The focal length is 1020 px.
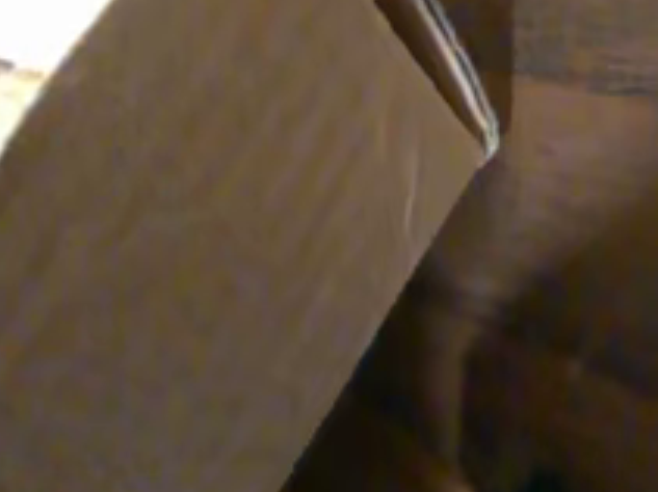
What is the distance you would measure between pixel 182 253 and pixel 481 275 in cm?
3.9

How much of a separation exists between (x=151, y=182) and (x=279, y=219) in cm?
1.1

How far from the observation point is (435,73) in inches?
3.10

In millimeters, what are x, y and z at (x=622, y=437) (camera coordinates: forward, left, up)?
(89, -26, -17)

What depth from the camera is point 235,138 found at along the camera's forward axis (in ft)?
0.22

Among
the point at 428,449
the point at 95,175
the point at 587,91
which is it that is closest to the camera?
the point at 95,175

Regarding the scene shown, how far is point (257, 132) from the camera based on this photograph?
0.07 metres

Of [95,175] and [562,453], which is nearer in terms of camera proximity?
[95,175]

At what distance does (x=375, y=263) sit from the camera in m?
0.08

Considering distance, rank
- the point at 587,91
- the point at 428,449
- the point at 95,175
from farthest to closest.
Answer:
the point at 428,449 → the point at 587,91 → the point at 95,175

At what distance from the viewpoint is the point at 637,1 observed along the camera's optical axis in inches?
3.03

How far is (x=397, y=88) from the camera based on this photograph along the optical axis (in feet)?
0.25

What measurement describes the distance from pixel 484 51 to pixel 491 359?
0.099ft

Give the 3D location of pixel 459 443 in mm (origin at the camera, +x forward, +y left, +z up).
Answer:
(106, -14, -21)

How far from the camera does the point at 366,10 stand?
0.237ft

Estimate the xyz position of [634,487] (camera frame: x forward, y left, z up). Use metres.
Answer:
(0.089, -0.028, -0.022)

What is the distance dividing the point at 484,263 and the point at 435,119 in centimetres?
2.0

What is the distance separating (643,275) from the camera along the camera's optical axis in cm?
8.3

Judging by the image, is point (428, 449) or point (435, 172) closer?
point (435, 172)

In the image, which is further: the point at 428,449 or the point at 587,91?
the point at 428,449

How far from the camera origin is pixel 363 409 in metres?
0.12

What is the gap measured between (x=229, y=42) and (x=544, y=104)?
3.3cm
